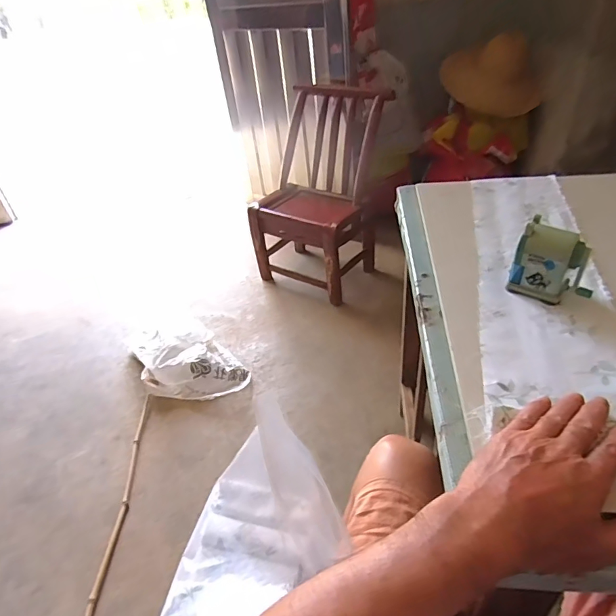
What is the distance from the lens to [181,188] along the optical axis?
2.56 m

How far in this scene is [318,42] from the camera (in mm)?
1537

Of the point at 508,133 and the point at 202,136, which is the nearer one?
the point at 508,133

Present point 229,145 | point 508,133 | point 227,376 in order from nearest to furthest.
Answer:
point 227,376 < point 508,133 < point 229,145

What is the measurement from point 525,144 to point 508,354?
1667mm

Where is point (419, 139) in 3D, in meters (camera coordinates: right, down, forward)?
(0.485, -0.736, 1.911)

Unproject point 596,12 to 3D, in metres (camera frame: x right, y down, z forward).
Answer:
(0.922, -0.945, 1.403)

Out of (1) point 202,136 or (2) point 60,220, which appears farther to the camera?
(1) point 202,136

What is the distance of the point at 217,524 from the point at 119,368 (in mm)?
891

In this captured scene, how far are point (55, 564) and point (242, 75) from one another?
1.76 meters

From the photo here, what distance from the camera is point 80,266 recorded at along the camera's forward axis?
201.9 centimetres

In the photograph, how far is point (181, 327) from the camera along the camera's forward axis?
53.31 inches

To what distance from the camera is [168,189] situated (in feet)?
8.40

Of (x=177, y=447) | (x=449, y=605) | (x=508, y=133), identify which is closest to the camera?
(x=449, y=605)

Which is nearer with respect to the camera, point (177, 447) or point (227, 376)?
point (177, 447)

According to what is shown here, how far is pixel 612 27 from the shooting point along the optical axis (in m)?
1.37

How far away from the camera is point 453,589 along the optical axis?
0.867 feet

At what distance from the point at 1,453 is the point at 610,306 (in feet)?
4.53

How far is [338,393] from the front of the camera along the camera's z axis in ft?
3.89

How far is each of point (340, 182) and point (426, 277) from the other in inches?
43.55

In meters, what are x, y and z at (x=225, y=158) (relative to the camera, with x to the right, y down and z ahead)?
(-0.482, -0.875, 2.571)

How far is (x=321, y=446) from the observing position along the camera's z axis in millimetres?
1131

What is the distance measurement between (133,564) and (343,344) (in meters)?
0.77
